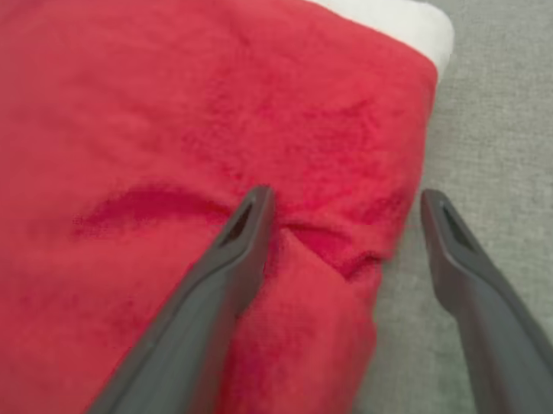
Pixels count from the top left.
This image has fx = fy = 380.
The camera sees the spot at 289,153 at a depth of 4.4 inches.
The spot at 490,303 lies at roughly 2.6 inches from the camera.
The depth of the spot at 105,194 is 4.3 inches.
